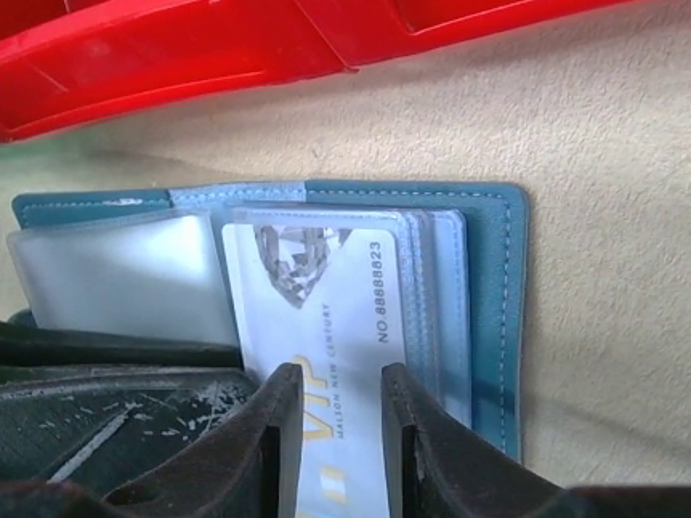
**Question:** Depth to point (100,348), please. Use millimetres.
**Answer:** Estimated at 178 millimetres.

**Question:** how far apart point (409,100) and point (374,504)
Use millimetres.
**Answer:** It's about 107 millimetres.

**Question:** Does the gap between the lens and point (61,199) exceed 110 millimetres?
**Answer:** yes

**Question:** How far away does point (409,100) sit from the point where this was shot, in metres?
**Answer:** Close to 0.148 metres.

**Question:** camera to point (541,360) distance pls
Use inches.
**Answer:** Roughly 5.8 inches.

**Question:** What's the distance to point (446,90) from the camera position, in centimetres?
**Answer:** 14.2 centimetres, roughly.

